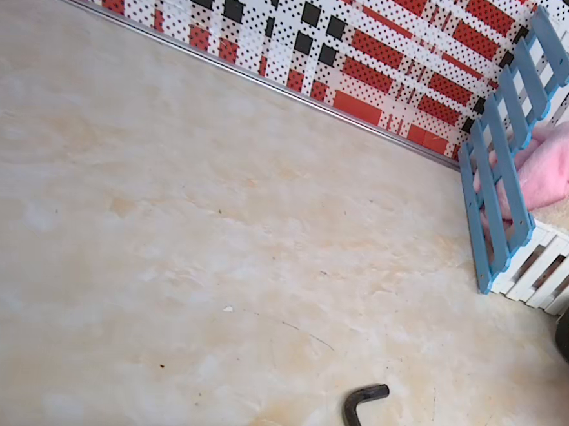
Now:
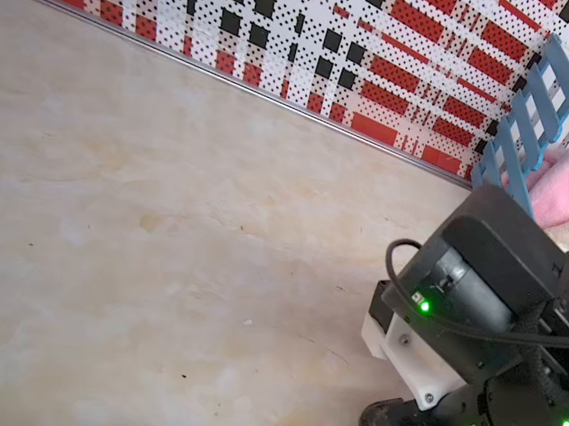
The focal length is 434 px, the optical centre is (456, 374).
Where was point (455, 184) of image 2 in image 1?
[442, 164]
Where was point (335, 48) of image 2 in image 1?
[314, 22]
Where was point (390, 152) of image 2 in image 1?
[374, 131]
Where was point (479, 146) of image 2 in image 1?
[465, 125]
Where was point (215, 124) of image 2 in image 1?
[189, 103]
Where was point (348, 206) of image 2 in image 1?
[331, 188]
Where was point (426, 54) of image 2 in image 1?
[409, 28]
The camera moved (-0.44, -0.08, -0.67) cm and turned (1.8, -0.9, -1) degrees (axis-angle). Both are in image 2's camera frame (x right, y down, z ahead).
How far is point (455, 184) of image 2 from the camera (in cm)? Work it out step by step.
In image 1: (442, 164)
Lens distortion: small, but non-square pixels can throw off triangulation
Depth by eye ≈ 67.2 cm
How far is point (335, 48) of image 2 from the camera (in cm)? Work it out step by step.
In image 1: (314, 22)
Lens distortion: small, but non-square pixels can throw off triangulation
Depth by eye ≈ 53.4 cm
